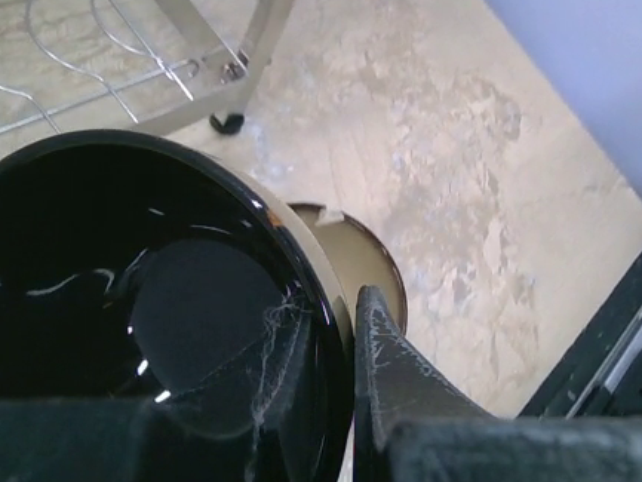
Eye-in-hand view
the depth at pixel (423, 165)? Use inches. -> Roughly 18.6 in.
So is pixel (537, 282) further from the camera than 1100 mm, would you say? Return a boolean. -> False
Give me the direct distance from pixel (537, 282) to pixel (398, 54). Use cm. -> Roughly 23.6 cm.
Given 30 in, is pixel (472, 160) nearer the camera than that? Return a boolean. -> True
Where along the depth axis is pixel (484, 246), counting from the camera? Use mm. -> Roughly 466 mm.
